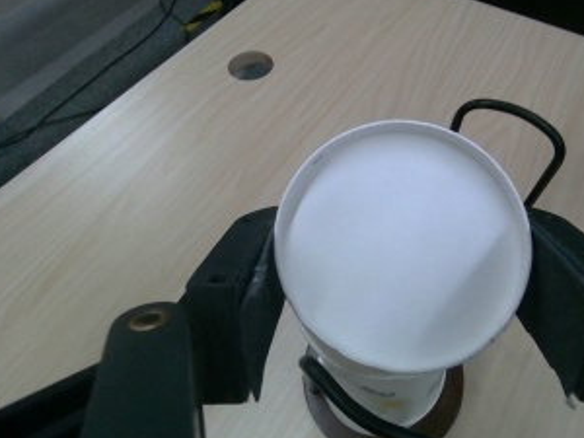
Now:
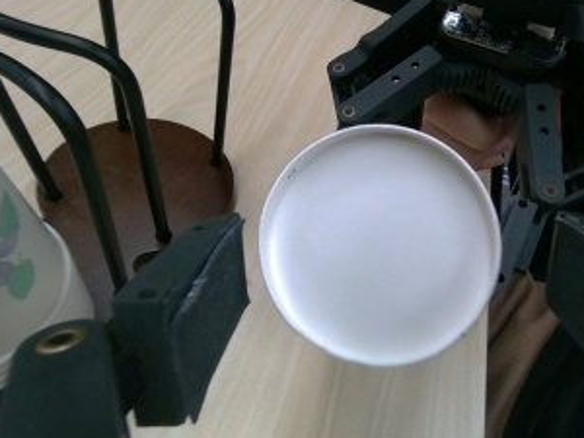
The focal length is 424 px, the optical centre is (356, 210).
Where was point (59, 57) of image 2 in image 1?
hidden
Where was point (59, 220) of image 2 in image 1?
hidden
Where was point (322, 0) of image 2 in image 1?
[576, 48]
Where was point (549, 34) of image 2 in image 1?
out of view
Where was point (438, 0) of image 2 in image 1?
moved
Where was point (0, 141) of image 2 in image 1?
hidden
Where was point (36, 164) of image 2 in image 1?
hidden
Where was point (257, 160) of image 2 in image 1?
hidden
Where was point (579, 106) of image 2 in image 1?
out of view
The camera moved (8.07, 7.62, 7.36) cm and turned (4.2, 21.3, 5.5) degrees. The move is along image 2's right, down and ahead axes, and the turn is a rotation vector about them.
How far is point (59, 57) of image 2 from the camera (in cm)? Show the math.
Same point in image 1: hidden, so can't triangulate
Depth by eye ≈ 31.5 cm
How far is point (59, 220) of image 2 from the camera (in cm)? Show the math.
Same point in image 1: hidden, so can't triangulate
Depth by eye ≈ 22.4 cm
